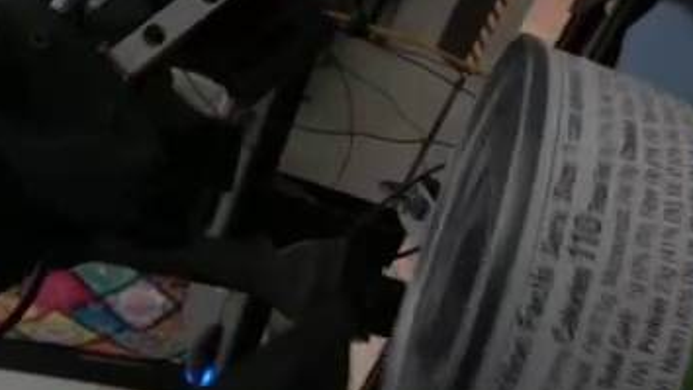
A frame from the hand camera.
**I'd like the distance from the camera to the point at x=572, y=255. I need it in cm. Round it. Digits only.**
7

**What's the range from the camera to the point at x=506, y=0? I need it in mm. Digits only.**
2445

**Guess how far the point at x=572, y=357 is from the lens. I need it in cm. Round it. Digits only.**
7

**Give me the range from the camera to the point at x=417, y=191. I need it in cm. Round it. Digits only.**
71

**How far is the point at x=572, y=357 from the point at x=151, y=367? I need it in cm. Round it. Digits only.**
343

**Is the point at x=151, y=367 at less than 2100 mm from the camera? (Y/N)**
N

